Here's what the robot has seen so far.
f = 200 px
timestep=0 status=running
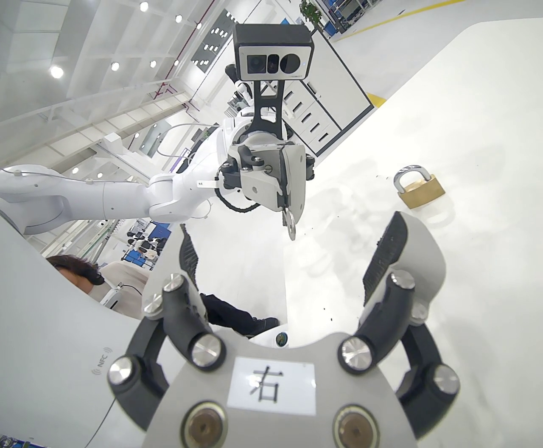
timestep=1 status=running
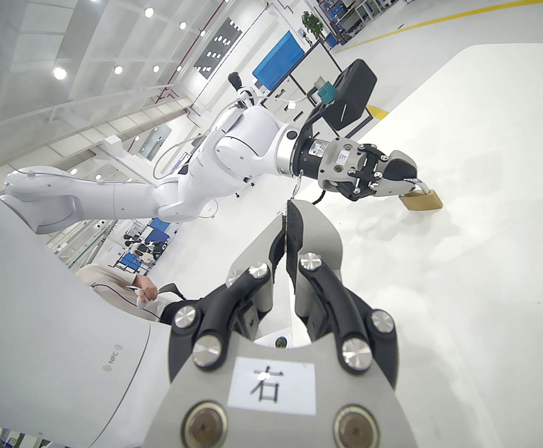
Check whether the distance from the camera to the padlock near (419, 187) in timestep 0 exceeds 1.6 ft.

No.

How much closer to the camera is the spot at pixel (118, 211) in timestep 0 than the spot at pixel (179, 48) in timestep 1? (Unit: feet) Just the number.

14.1

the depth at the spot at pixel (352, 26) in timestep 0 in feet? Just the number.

13.6

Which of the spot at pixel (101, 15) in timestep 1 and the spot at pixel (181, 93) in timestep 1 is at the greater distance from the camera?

spot at pixel (181, 93) in timestep 1

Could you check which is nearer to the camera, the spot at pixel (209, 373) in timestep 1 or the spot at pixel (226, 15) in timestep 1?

spot at pixel (209, 373) in timestep 1

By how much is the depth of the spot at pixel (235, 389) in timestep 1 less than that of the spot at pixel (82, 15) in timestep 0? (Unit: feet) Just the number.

7.5

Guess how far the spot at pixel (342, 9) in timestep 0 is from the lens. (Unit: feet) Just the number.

13.3

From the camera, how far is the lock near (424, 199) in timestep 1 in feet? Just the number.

0.9

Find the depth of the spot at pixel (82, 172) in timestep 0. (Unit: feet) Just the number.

12.5

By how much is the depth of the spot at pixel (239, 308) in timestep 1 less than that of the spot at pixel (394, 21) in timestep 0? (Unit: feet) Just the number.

8.9

